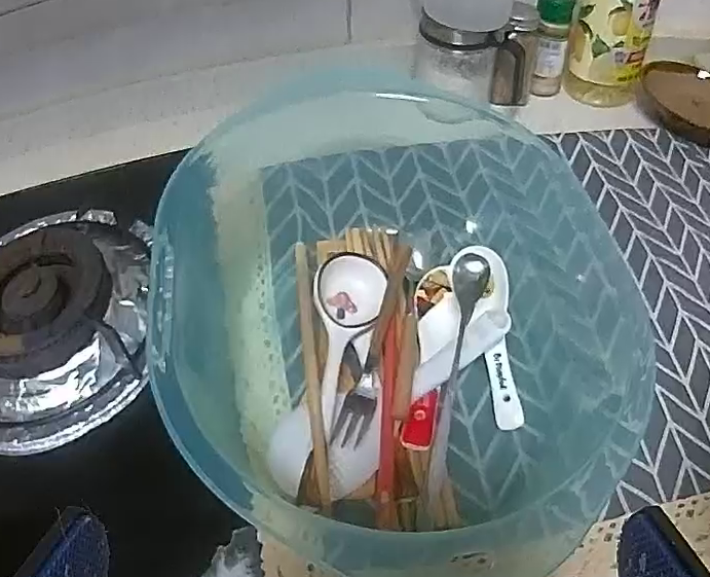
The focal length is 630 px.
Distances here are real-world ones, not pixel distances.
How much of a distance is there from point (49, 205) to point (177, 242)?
0.259 m

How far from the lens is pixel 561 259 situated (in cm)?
38.5

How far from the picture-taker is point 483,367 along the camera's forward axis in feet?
1.337

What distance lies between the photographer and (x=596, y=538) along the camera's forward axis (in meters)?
0.328

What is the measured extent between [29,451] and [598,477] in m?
0.338

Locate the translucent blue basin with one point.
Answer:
[200,359]

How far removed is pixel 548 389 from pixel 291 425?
0.165 metres

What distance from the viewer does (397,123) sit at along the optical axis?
1.555 ft

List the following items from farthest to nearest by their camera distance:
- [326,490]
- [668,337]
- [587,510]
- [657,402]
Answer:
[668,337], [657,402], [326,490], [587,510]

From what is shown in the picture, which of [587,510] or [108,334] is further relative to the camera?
[108,334]

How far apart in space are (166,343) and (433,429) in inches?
6.34

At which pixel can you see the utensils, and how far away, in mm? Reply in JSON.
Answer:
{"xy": [385, 380], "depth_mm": 362}

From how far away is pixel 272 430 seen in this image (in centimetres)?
37.2

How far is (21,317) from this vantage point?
0.398 m

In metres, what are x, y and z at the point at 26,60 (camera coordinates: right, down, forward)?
(-0.314, -0.224, 0.522)

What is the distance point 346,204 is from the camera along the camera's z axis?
19.95 inches

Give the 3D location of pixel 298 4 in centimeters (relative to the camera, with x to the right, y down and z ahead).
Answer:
(-5.4, -27.2, 56.3)

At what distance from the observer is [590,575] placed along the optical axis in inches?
12.30

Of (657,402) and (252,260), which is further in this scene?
(252,260)
